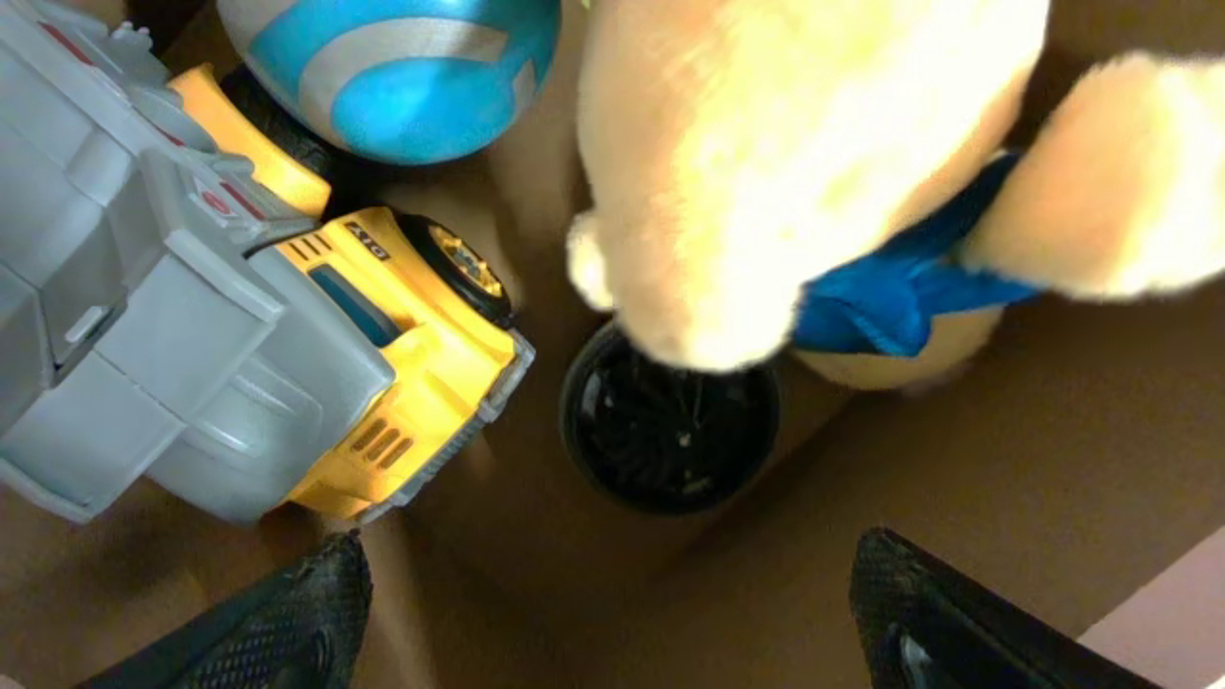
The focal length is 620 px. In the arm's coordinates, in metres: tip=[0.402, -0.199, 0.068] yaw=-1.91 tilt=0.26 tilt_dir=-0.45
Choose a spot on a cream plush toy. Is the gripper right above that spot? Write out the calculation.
Cream plush toy: pixel (806, 152)
Spot straight below the gripper: (604, 434)
Gap right in the picture: about 0.021 m
Gap up in the picture: about 0.060 m
Picture right, in the arm's axes = (cos(yaw), sin(yaw)) = (cos(-1.91), sin(-1.91)) = (-0.333, -0.943)
Picture up, in the arm's axes = (-sin(yaw), cos(yaw)) = (0.943, -0.333)
Move = gap right * picture right + gap up * picture up = 0.021 * (-0.333, -0.943) + 0.060 * (0.943, -0.333) = (0.050, -0.040) m
New position = tip + move = (0.402, -0.199) + (0.050, -0.040) = (0.452, -0.239) m
Length of the move = sqrt(0.050^2 + (-0.040)^2) = 0.064 m
Lined up (within 0.02 m)? 0.064 >= 0.02, so no
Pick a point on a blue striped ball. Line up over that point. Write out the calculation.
Blue striped ball: pixel (393, 69)
Spot straight below the gripper: (604, 434)
Gap right in the picture: about -0.032 m
Gap up in the picture: about 0.073 m
Picture right, in the arm's axes = (cos(yaw), sin(yaw)) = (cos(-1.91), sin(-1.91)) = (-0.333, -0.943)
Picture up, in the arm's axes = (-sin(yaw), cos(yaw)) = (0.943, -0.333)
Move = gap right * picture right + gap up * picture up = -0.032 * (-0.333, -0.943) + 0.073 * (0.943, -0.333) = (0.079, 0.006) m
New position = tip + move = (0.402, -0.199) + (0.079, 0.006) = (0.481, -0.193) m
Length of the move = sqrt(0.079^2 + 0.006^2) = 0.079 m
Already lined up (within 0.02 m)? 0.079 >= 0.02, so no
